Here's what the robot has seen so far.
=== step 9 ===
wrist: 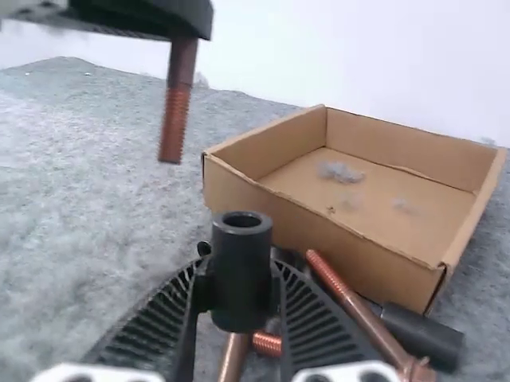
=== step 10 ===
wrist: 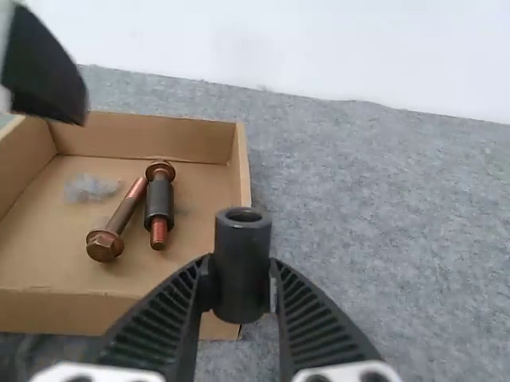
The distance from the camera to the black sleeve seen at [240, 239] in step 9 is 103 millimeters.
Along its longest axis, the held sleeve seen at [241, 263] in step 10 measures 39 millimeters.
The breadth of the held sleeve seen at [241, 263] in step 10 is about 18 millimeters.
